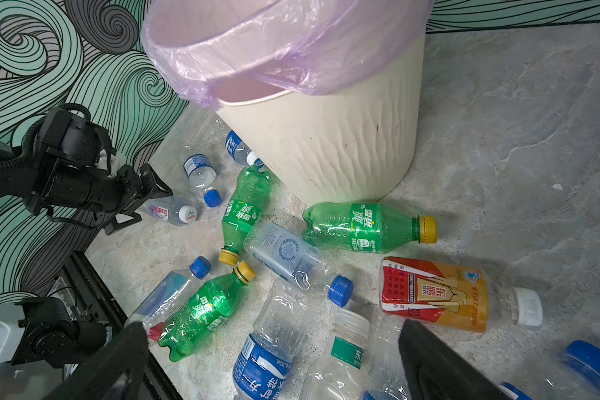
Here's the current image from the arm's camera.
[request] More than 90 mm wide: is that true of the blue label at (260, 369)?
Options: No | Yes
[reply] No
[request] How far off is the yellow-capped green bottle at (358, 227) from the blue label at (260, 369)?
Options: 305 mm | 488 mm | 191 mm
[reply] 191 mm
